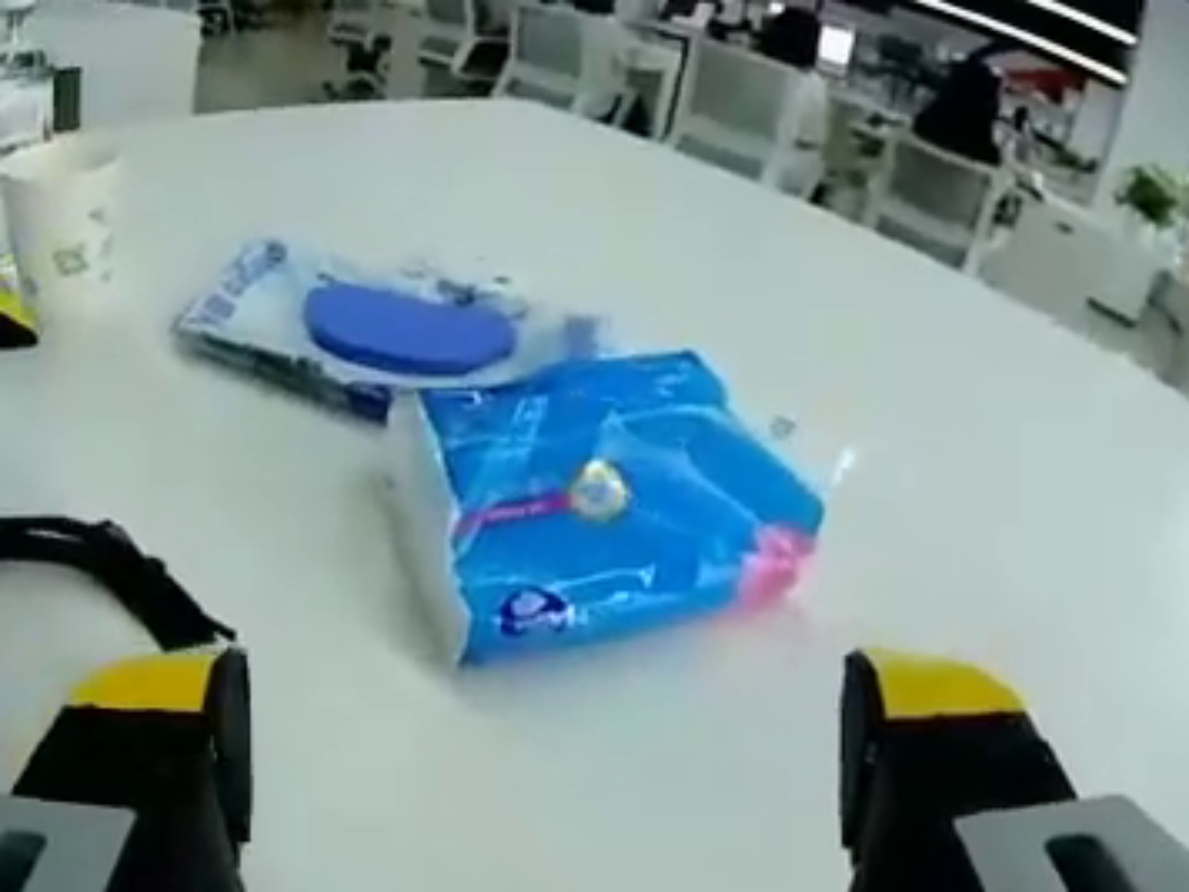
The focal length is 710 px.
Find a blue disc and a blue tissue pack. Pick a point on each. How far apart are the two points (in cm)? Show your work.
Blue disc: pixel (389, 332), depth ≈ 34.8 cm
Blue tissue pack: pixel (582, 502), depth ≈ 21.3 cm
Difference in the image plane ≈ 10.3 cm
Depth difference = 34.8 - 21.3 = 13.5 cm
Straight-line distance = sqrt(difference in the image plane^2 + depth difference^2) = sqrt(10.3^2 + 13.5^2) = 17.0 cm
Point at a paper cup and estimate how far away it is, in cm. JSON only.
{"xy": [55, 185], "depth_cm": 28.2}
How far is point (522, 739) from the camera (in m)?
0.187
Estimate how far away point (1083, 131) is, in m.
3.959
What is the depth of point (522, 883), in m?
0.145
